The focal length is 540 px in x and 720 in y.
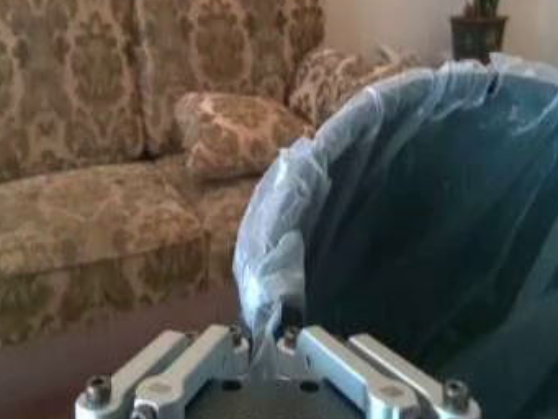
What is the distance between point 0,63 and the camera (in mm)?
1582

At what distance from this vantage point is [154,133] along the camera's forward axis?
180.9 centimetres

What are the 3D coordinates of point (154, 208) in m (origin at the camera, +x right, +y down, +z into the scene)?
(-0.332, -0.003, 1.372)

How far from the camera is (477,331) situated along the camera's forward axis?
0.319m

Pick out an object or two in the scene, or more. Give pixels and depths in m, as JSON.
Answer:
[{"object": "bin", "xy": [470, 236], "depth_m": 0.305}]

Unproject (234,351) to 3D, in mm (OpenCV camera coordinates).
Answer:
(-17, 37, 192)

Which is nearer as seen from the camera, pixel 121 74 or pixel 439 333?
pixel 439 333

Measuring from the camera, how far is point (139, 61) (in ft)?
5.842

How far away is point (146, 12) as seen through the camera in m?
1.775

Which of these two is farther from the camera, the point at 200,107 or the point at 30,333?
the point at 200,107

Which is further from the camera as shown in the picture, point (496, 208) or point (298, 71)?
point (298, 71)

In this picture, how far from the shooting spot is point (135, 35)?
5.807 ft

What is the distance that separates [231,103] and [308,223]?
146.7 cm

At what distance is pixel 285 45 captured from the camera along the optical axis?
78.03 inches

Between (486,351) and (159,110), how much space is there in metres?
1.615

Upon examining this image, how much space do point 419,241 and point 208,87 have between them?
1623 mm

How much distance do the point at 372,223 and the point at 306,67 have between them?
175.1 centimetres

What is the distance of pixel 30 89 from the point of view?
1.617m
